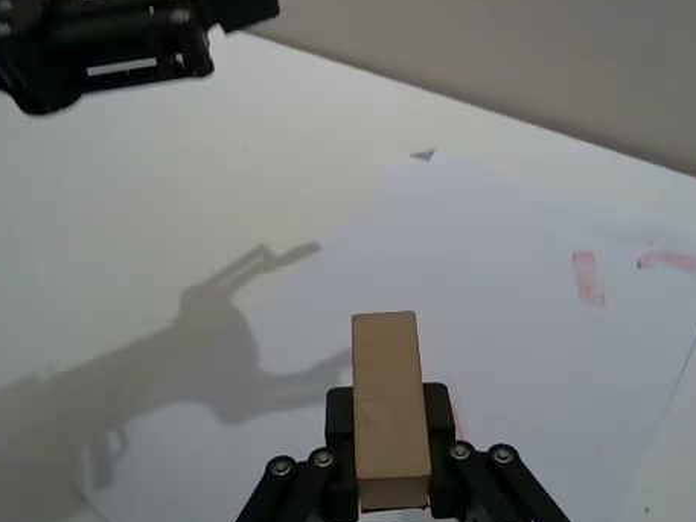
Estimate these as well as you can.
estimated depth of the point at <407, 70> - 0.482 m.
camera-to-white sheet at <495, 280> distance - 0.331 m.
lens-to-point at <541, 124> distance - 0.430 m.
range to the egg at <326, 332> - No egg in view.
